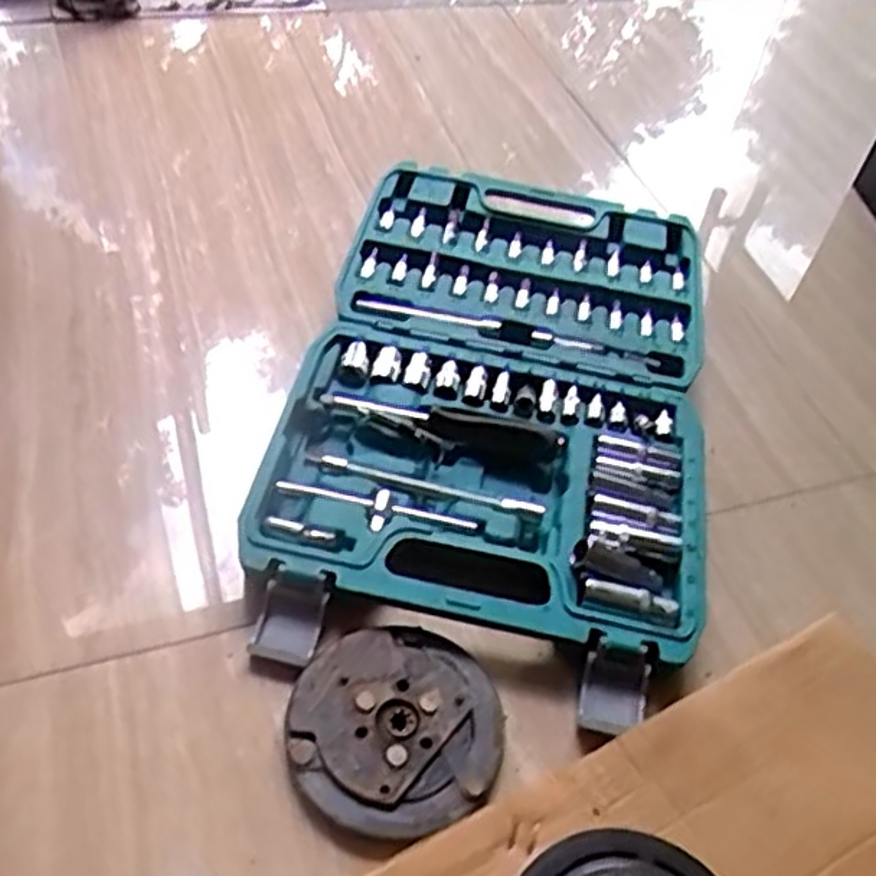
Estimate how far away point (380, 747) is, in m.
0.416
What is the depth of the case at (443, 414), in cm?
55.9
